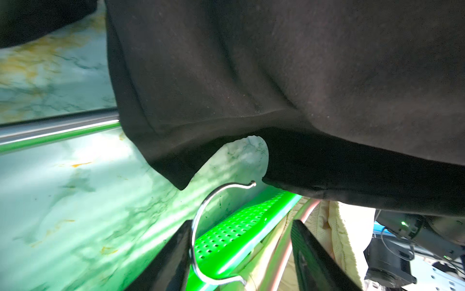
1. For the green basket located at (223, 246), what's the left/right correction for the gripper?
left 1.2 cm
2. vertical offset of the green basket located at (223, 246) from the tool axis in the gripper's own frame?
down 3.4 cm
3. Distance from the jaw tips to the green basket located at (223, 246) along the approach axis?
approx. 1.0 cm
